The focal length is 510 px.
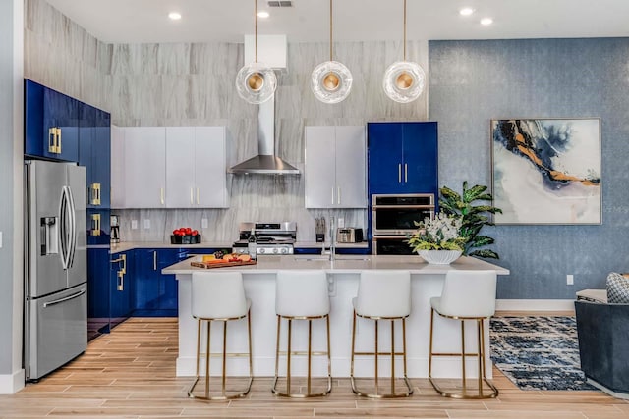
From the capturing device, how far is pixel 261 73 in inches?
153

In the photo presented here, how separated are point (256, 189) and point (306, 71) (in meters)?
1.63

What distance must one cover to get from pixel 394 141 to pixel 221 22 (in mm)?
2350

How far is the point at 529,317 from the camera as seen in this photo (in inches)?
231

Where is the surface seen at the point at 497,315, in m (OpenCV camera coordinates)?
(2.16, 1.25, 5.97)

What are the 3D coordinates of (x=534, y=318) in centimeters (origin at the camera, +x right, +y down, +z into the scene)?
(252, 125, 581)

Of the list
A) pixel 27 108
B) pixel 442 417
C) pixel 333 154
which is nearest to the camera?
pixel 442 417

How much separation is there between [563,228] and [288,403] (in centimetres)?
442

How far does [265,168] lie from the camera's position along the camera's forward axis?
19.1 ft

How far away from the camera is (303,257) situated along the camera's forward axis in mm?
4473

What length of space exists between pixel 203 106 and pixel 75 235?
9.02 feet

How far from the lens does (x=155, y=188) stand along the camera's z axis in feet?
20.1

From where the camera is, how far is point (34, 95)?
3826 mm

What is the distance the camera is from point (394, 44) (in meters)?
6.32

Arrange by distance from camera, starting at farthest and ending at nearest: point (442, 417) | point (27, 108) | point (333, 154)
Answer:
point (333, 154), point (27, 108), point (442, 417)

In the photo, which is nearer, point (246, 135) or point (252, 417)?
point (252, 417)

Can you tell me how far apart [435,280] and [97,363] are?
288cm

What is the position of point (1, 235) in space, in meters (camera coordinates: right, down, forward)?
(-2.25, 0.18, 3.64)

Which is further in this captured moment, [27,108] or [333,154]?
[333,154]

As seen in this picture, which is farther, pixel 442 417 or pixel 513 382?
pixel 513 382

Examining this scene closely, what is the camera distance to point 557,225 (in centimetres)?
620

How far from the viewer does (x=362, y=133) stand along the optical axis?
20.0ft

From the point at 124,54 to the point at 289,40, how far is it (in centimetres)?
212
